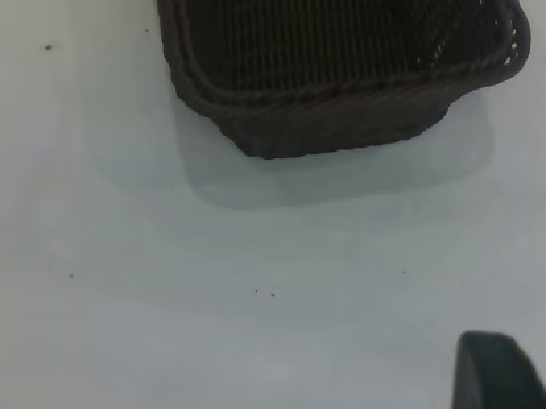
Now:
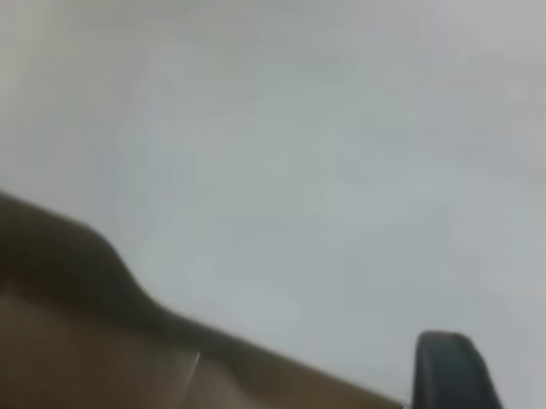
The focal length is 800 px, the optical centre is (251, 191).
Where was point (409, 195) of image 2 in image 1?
[310, 354]
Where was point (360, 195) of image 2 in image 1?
[265, 359]
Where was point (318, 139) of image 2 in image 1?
[221, 310]
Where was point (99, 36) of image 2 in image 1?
[8, 237]
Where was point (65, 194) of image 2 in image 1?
out of view
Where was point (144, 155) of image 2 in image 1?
[55, 342]
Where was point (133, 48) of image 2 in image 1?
[41, 245]
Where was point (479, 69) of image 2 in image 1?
[356, 235]
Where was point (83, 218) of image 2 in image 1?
out of view
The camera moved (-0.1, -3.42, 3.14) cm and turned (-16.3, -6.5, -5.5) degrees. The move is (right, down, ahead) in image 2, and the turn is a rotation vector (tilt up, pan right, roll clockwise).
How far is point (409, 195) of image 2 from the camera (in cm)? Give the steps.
Match in image 1: (310, 354)
Lens distortion: small
Corrected for the turn = (310, 354) rotated by (16.3, 6.5, 5.5) degrees = (396, 134)
Parallax in y = 134 − 195 = -61 px
Pixels from centre = 134 − 191 = -57 px
Depth = (focal length × move down − pixels from centre × move ahead) ÷ parallax = (800 × (-3.42) − (-57) × 3.14) ÷ (-61) = (-2736 − (-178.98)) ÷ (-61) = -2557.02 ÷ (-61) = 41.9 cm
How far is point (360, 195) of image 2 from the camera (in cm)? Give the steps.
Match in image 1: (265, 359)
Lens distortion: small
Corrected for the turn = (265, 359) rotated by (16.3, 6.5, 5.5) degrees = (351, 134)
Parallax in y = 134 − 195 = -61 px
Pixels from centre = 134 − 191 = -57 px
Depth = (focal length × move down − pixels from centre × move ahead) ÷ parallax = (800 × (-3.42) − (-57) × 3.14) ÷ (-61) = (-2736 − (-178.98)) ÷ (-61) = -2557.02 ÷ (-61) = 41.9 cm
